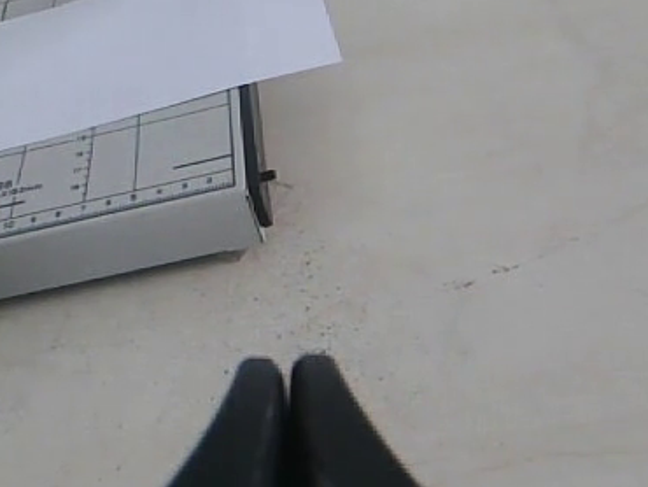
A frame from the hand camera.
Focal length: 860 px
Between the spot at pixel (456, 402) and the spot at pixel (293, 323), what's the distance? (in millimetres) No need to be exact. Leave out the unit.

68

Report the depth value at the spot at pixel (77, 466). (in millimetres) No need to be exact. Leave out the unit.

301

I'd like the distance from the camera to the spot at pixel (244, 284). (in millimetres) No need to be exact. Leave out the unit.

340

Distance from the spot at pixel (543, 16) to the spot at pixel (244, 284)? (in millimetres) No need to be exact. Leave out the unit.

200

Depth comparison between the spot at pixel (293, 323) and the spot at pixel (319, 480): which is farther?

spot at pixel (293, 323)

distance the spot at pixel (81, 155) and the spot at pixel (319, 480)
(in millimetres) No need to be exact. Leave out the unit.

290

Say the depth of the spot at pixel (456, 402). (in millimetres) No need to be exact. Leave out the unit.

290

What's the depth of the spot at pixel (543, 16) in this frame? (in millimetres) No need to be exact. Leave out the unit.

415

